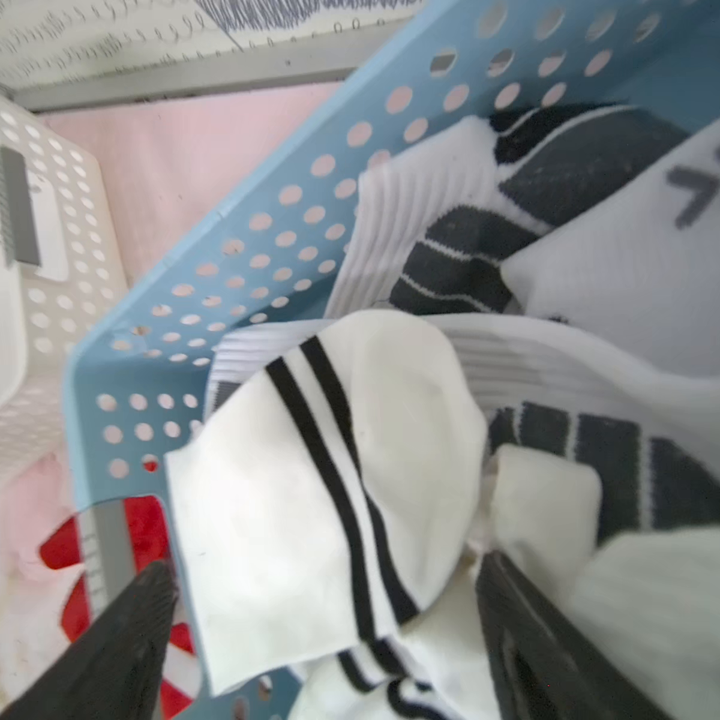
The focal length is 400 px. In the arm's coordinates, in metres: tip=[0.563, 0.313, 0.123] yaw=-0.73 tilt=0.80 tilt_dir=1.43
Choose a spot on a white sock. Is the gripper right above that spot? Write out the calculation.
White sock: at (330, 499)
Spot straight below the gripper: (347, 565)
Error right in the picture ≈ -0.006 m
Error up in the picture ≈ 0.015 m
Picture right, in the arm's axes = (cos(yaw), sin(yaw)) = (cos(-0.73), sin(-0.73)) = (0.745, -0.667)
Picture up, in the arm's axes = (-sin(yaw), cos(yaw)) = (0.667, 0.745)
Move = error right × picture right + error up × picture up = -0.006 × (0.745, -0.667) + 0.015 × (0.667, 0.745) = (0.006, 0.015) m
New position = tip + move = (0.563, 0.313) + (0.006, 0.015) = (0.569, 0.328) m
Length of the move = √(0.006² + 0.015²) = 0.016 m
Lined up (within 0.02 m)? 0.016 < 0.02, so yes
